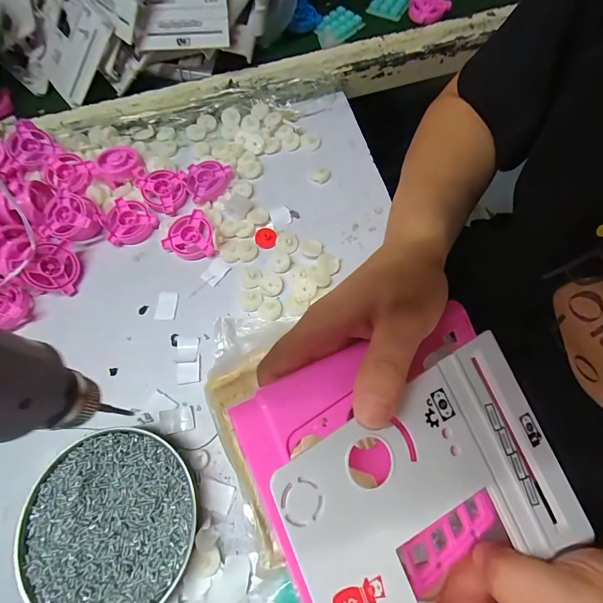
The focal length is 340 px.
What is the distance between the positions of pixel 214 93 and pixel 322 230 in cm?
23.3

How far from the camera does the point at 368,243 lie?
0.364 m

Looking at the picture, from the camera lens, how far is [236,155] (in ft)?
1.321

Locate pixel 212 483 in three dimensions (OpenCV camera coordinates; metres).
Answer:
(-0.075, 0.154, 0.294)

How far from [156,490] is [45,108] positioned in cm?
49.0

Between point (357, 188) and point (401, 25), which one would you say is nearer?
point (357, 188)

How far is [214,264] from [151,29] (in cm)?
29.4

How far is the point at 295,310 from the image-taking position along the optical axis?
0.339 meters

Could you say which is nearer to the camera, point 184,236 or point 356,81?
point 184,236

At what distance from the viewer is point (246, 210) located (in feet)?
1.238

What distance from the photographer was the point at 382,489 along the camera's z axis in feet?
0.512

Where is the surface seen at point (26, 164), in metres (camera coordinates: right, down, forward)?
(-0.315, -0.157, 0.389)

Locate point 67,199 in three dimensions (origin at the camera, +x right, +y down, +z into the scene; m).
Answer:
(-0.246, -0.107, 0.359)

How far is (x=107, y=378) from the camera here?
328 millimetres

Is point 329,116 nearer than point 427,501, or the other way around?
point 427,501

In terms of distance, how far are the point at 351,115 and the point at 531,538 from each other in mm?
428

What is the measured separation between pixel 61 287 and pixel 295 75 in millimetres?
369

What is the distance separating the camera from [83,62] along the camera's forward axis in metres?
0.411

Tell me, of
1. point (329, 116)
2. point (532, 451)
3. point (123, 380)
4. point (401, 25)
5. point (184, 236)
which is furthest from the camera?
point (401, 25)

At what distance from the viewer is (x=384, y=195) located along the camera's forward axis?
38.3 cm

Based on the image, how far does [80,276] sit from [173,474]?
0.228 meters

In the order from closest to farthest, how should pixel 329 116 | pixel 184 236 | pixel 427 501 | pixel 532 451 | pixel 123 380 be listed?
pixel 427 501
pixel 532 451
pixel 123 380
pixel 184 236
pixel 329 116

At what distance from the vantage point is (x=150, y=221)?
36.9 cm
